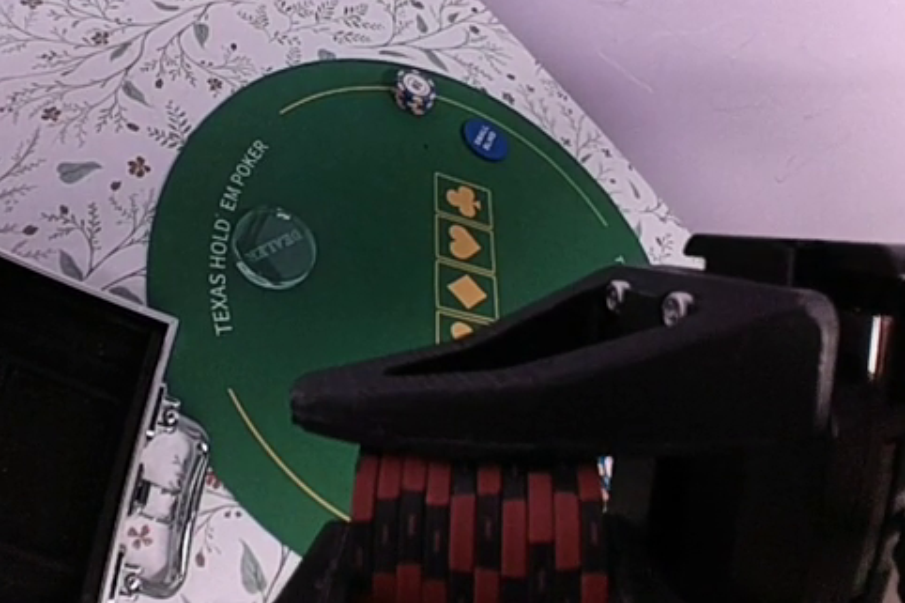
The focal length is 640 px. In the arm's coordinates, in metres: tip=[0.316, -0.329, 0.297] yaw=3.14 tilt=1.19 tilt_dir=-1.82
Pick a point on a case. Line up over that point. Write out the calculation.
Case: at (23, 564)
Spot straight below the gripper: (473, 547)
Offset right in the picture ≈ -0.099 m
Offset up in the picture ≈ -0.005 m
Picture right, in the arm's axes = (cos(yaw), sin(yaw)) = (cos(3.14), sin(3.14)) = (-1.000, 0.002)
Picture up, in the arm's axes = (-sin(yaw), cos(yaw)) = (-0.002, -1.000)
Move = offset right · picture right + offset up · picture up = -0.099 · (-1.000, 0.002) + (-0.005) · (-0.002, -1.000) = (0.099, 0.005) m
Goal = tip + move = (0.316, -0.329) + (0.099, 0.005) = (0.415, -0.324) m
Length of the move = √(0.099² + 0.005²) = 0.099 m
Lined up before the move (within 0.02 m)? 0.099 ≥ 0.02, so no
